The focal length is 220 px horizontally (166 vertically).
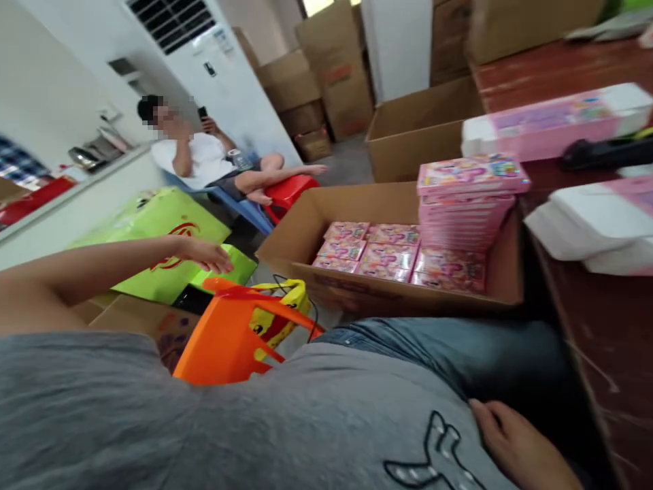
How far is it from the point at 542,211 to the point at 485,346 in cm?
32.9

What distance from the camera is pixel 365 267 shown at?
0.834m

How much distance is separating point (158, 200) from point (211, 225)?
0.300m

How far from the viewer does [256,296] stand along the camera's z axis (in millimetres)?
432

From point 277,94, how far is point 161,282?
6.729ft

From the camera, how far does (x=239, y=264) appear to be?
126.7cm

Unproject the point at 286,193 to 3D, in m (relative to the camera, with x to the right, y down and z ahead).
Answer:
(-0.242, -0.400, 1.251)

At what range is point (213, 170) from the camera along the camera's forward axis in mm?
1253

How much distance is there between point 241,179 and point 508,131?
3.337ft

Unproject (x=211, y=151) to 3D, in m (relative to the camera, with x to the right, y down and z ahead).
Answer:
(-0.739, -0.794, 1.277)

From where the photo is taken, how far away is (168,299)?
39.71 inches

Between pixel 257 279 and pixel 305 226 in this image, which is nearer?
pixel 305 226

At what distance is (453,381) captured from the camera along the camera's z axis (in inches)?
15.52

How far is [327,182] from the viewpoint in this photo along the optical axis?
1.981 meters

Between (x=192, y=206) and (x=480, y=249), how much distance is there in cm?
124.3

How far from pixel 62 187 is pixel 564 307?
2.157 meters

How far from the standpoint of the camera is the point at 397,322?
461mm

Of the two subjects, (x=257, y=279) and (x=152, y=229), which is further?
(x=257, y=279)

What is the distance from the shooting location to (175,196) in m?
0.959

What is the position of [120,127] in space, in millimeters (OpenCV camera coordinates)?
(-1270, -968, 1127)
